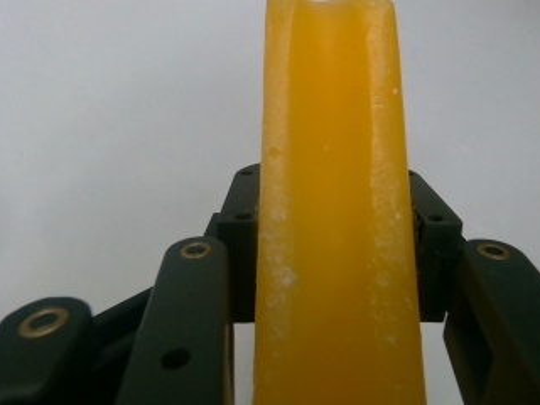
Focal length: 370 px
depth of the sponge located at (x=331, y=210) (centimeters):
8
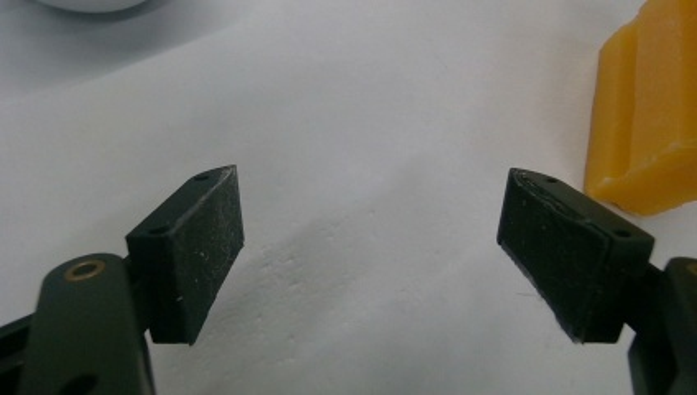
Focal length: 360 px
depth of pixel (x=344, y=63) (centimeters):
18
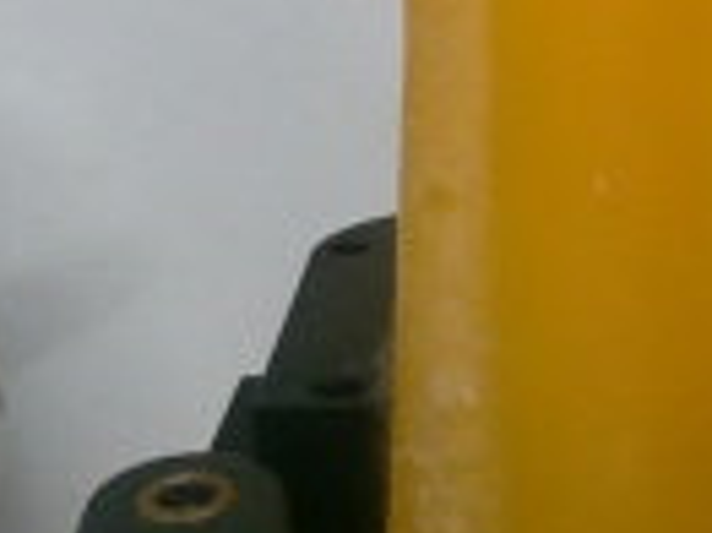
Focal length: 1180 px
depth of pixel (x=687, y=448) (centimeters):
8
